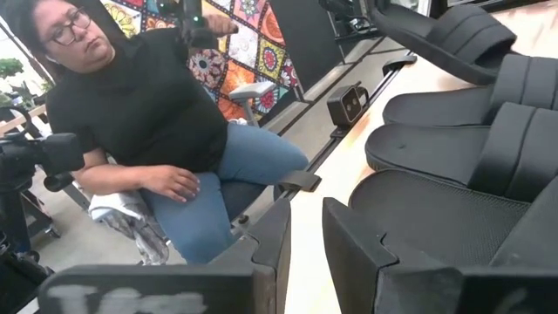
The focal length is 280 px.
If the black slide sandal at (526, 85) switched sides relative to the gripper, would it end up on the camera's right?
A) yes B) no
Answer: B)
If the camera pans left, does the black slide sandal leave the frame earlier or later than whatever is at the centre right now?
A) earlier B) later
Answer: A)
